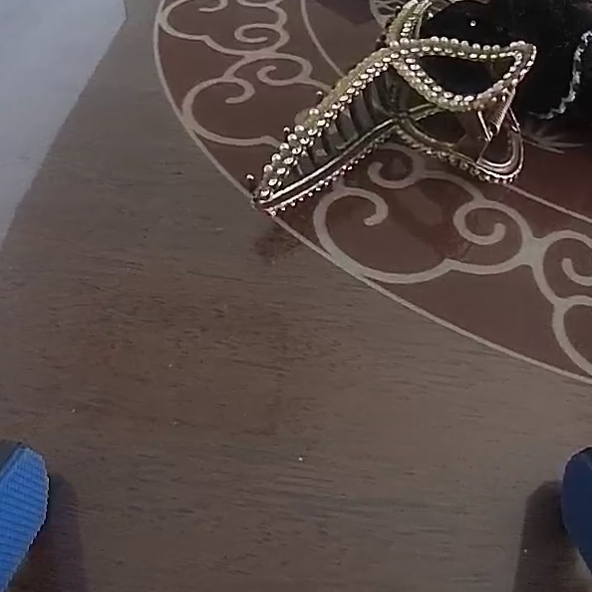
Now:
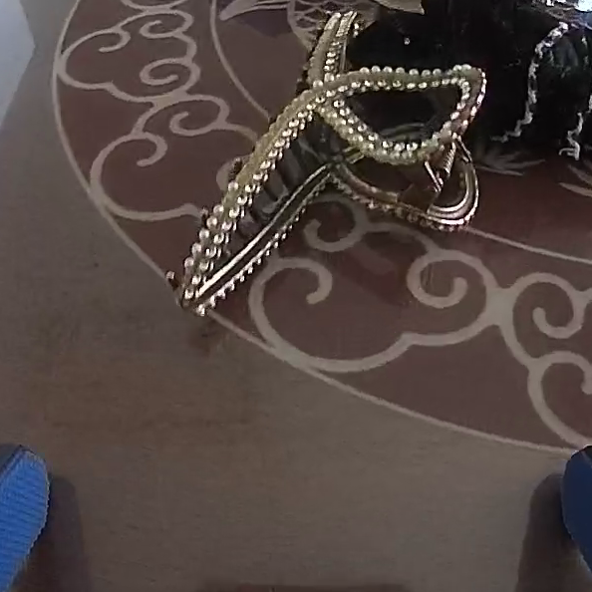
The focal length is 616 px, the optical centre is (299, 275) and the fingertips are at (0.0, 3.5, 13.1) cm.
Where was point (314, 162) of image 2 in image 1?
[382, 116]
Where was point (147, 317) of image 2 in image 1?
[219, 221]
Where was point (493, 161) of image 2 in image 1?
[540, 139]
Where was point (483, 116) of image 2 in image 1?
[532, 84]
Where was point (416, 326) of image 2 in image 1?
[457, 255]
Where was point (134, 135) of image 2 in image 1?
[224, 78]
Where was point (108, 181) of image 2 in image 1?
[197, 111]
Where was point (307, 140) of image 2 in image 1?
[379, 96]
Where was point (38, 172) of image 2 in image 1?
[134, 98]
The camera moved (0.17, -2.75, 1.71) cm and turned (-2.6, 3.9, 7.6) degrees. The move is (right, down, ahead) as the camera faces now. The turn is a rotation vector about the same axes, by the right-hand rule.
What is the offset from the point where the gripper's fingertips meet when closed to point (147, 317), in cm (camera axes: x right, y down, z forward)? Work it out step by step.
In image 1: (219, 221)
Lens distortion: small
Corrected for the turn = (219, 221) rotated by (2.6, -3.9, -7.6) degrees = (167, 206)
Parallax in y = 206 - 317 = -111 px
Pixels from centre = 206 - 275 = -69 px
Depth = (focal length * move down - pixels from centre * move ahead) / parallax = (616 * (-2.75) - (-69) * 1.71) / (-111) = (-1694 - (-117.99)) / (-111) = -1576.01 / (-111) = 14.2 cm
Right of the camera = (x - centre x) * depth / focal length = (147 - 299) * 14.2 / 616 = -3.5 cm
Down from the camera = (y - centre y) * depth / focal length = (317 - 275) * 14.2 / 616 = 1.0 cm
From the fingertips = (right, down, depth) - fingertips = (-3.5, 1.0, 14.2) - (0.0, 3.5, 13.1) = (-3.5, -2.5, 1.1) cm
Would the fingertips close on that exact spot? no
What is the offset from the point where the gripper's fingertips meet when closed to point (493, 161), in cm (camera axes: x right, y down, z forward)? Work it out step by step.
In image 1: (540, 139)
Lens distortion: too large to triangulate
Estimated depth ≈ 16.3 cm
Right of the camera ≈ 5.4 cm
Down from the camera ≈ -3.1 cm
From the fingertips = (right, down, depth) - fingertips = (5.4, -3.1, 16.3) - (0.0, 3.5, 13.1) = (5.4, -6.6, 3.2) cm
Would the fingertips close on that exact spot? no
